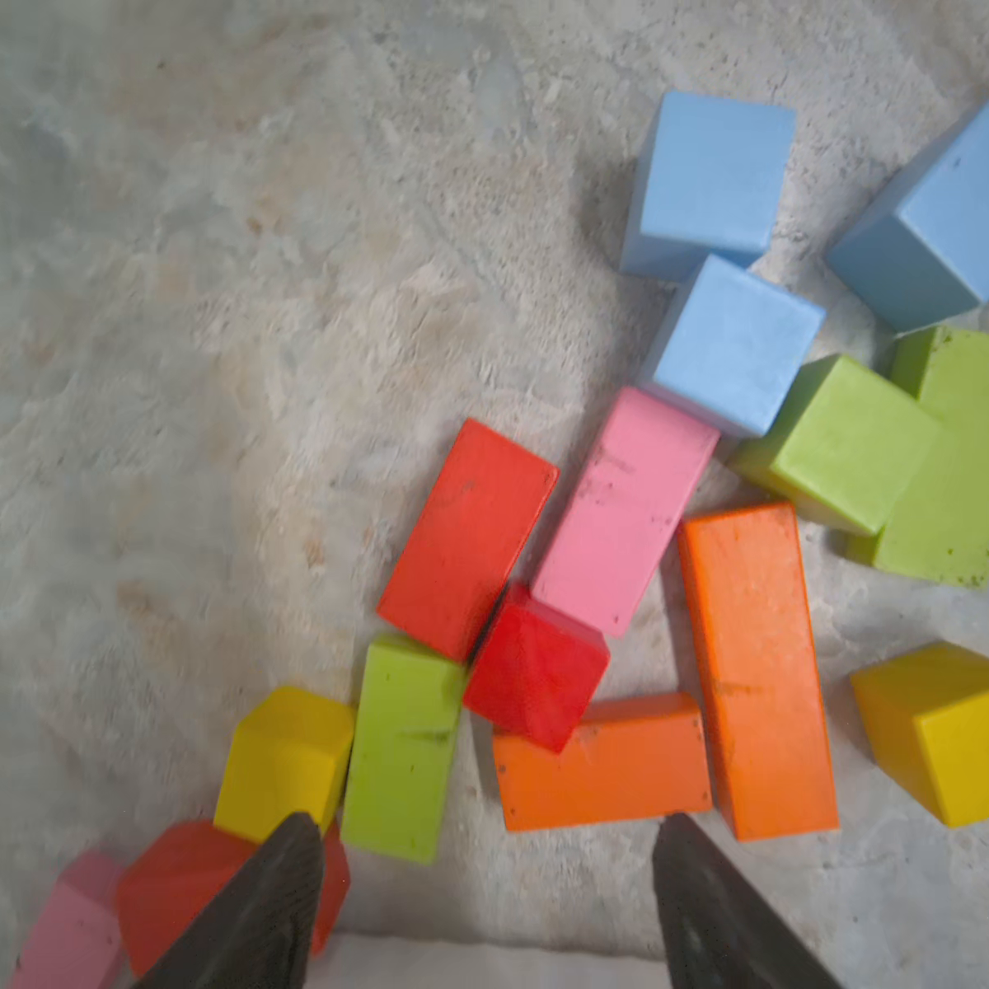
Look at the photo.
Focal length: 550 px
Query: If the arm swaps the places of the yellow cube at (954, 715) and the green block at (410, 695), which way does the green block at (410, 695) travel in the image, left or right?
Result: right
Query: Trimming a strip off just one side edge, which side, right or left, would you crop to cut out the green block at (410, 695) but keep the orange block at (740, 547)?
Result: left
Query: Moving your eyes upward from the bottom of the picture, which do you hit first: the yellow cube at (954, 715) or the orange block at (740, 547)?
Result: the yellow cube
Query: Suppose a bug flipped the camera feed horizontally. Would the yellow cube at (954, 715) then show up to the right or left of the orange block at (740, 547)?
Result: left
